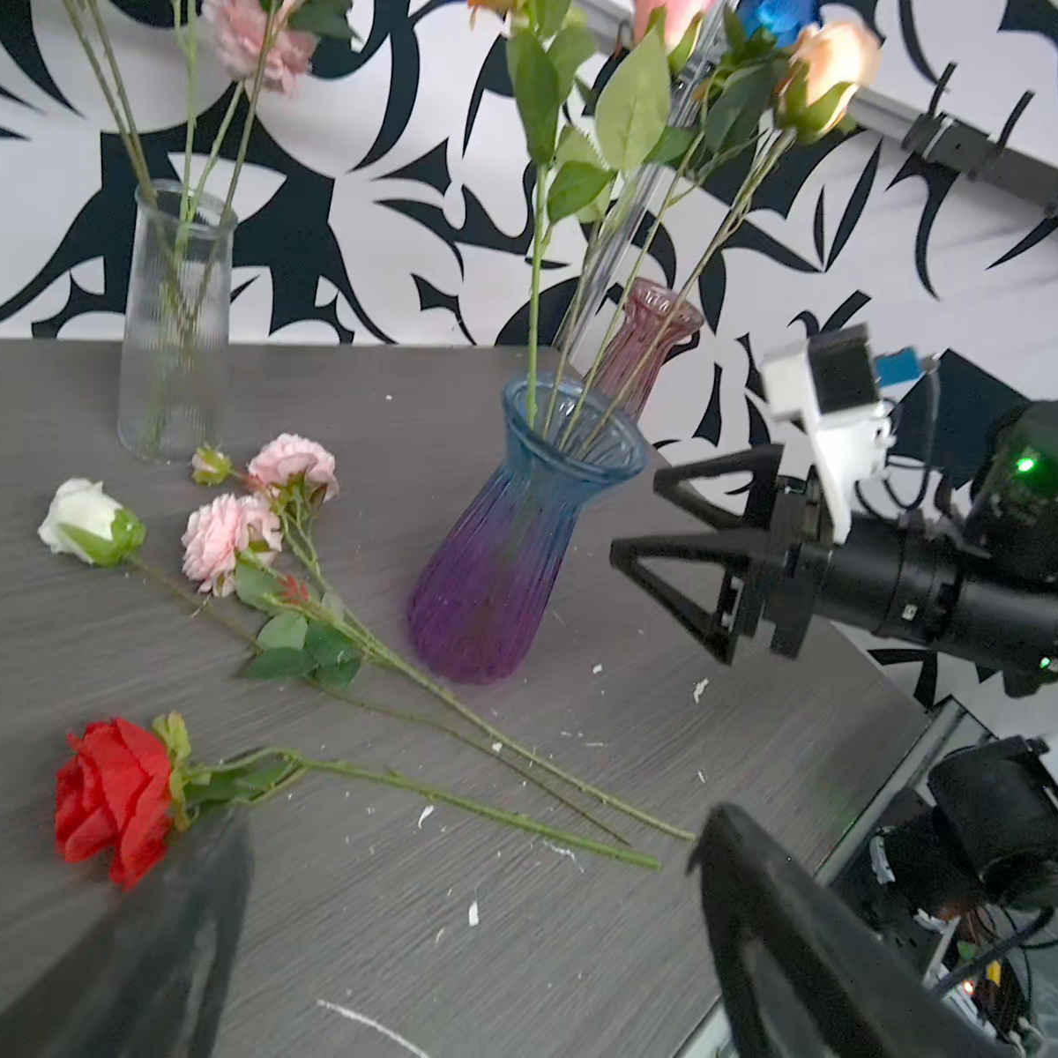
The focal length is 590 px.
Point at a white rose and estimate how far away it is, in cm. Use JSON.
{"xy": [90, 526], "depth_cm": 40.8}
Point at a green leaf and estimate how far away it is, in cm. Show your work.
Pixel: (631, 108)
Endpoints: (603, 91), (667, 112)
Apparent size = sqrt((667 - 603)^2 + (112 - 91)^2) = 67 px
Physical size: about 4.1 cm
Distance from the camera = focal length * physical size / apparent size = 590 * 4.1 / 67 = 36.1 cm
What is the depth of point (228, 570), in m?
0.430
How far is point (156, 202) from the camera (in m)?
0.421
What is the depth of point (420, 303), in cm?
85.3
